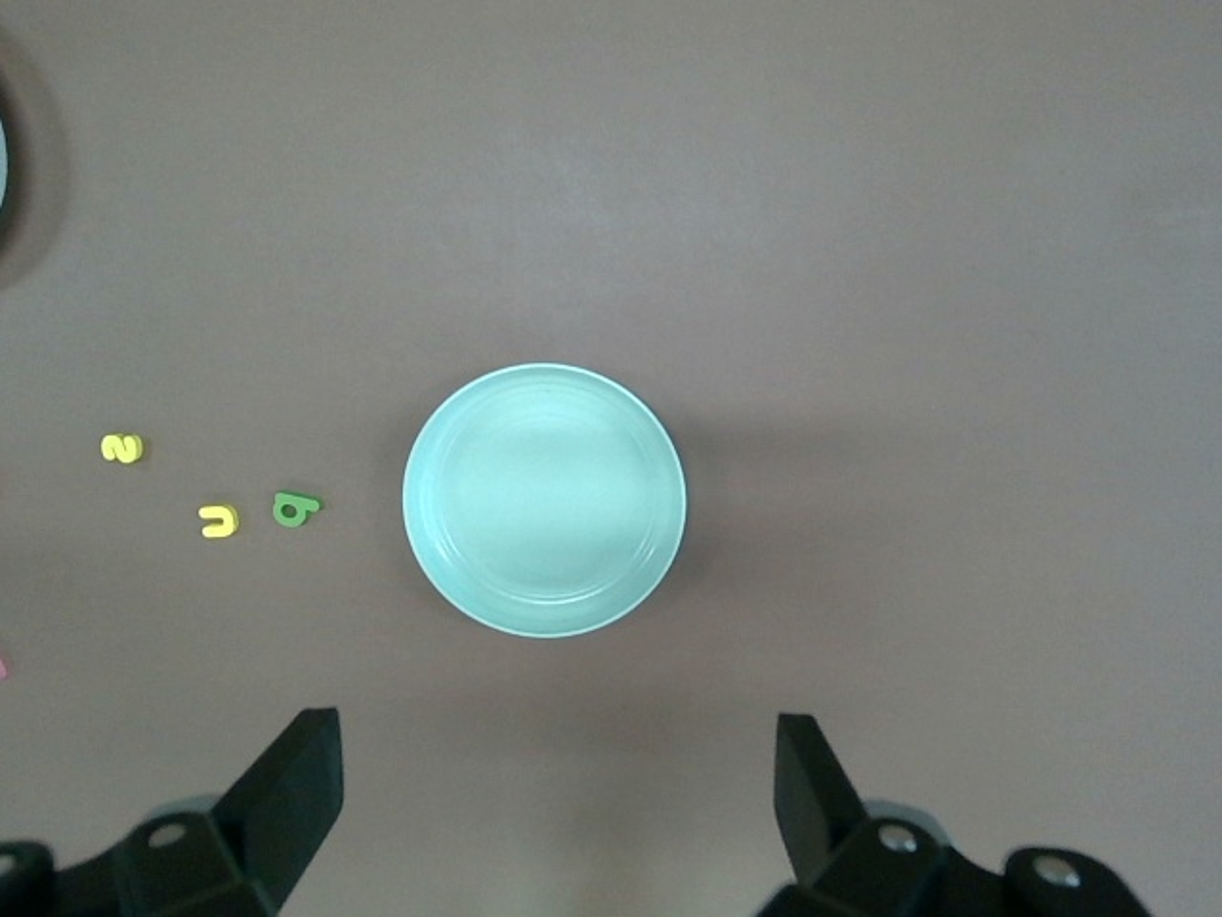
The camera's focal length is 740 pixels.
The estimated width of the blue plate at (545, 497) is 20 centimetres.
